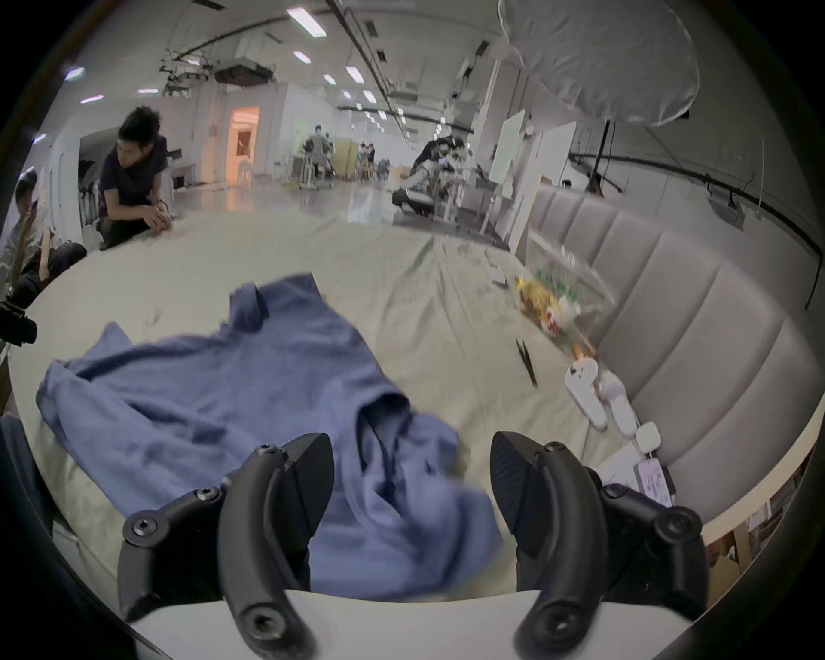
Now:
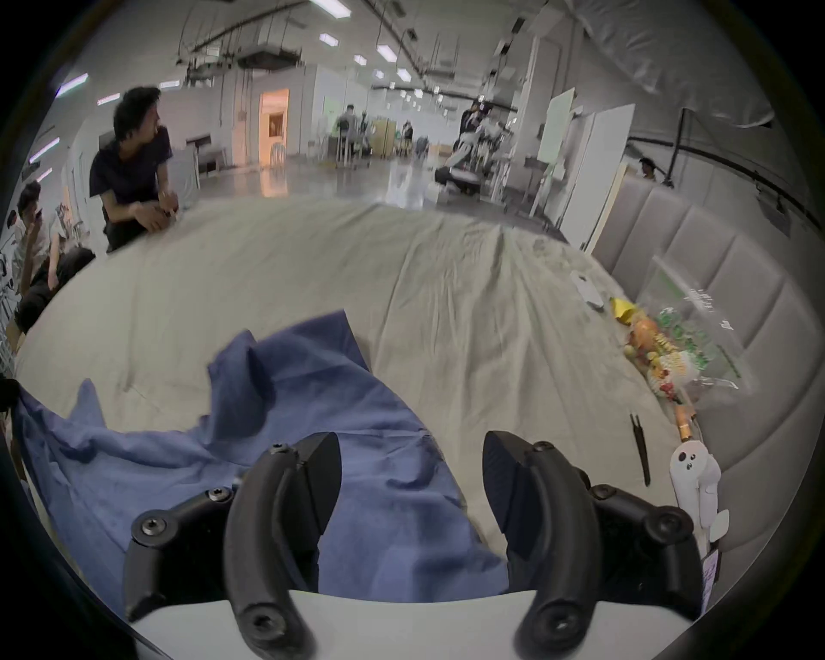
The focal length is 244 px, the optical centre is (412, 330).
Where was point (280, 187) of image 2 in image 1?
[246, 206]
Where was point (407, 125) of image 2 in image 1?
[370, 147]
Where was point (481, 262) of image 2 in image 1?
[409, 256]
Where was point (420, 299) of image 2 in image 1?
[359, 274]
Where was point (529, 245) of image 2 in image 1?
[454, 247]
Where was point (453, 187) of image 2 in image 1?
[408, 208]
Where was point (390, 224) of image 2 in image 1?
[344, 233]
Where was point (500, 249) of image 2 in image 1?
[427, 248]
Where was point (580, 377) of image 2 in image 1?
[470, 317]
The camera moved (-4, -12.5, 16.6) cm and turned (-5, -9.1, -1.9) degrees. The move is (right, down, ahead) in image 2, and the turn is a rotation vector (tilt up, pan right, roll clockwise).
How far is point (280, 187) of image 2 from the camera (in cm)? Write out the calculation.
Match in image 1: (246, 206)
Lens distortion: too large to triangulate
Estimated depth: about 291.6 cm
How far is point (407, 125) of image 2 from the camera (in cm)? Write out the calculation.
Match in image 1: (370, 147)
Lens distortion: too large to triangulate
Estimated depth: about 464.1 cm
